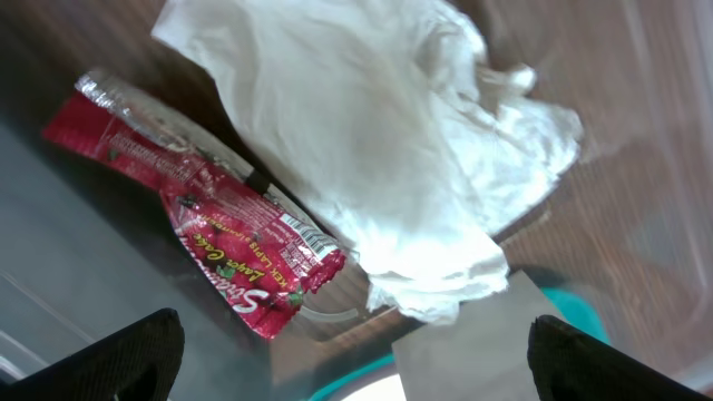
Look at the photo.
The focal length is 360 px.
The fingertips would draw level with the red wrapper at (265, 257) after a forward move of 3.1 inches.
Measured sideways from the fingers, the position of the red wrapper at (265, 257) is 1.8 inches to the left.
